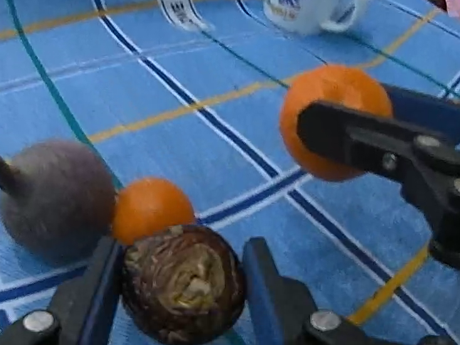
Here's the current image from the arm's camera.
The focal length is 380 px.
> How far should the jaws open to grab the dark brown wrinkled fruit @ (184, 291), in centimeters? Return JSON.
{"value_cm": 3.6}
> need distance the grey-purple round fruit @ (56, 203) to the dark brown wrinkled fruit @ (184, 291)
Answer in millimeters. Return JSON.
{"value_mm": 61}
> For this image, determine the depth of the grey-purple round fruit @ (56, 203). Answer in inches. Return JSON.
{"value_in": 5.3}
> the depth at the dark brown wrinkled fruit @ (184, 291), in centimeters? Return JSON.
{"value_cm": 9.9}
